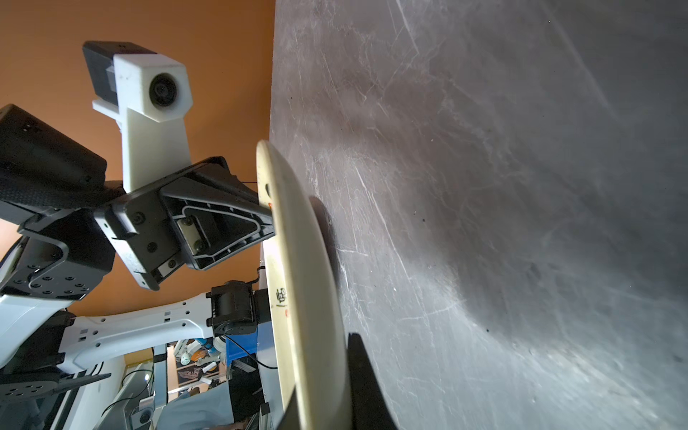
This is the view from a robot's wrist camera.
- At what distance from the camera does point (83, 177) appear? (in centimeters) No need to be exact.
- 19 cm.
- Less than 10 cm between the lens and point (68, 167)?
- No.
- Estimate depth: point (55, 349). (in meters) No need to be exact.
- 0.34 m.
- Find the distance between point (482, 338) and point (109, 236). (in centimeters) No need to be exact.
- 24 cm.
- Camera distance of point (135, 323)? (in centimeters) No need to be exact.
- 39 cm.
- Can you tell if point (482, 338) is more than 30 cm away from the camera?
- No.
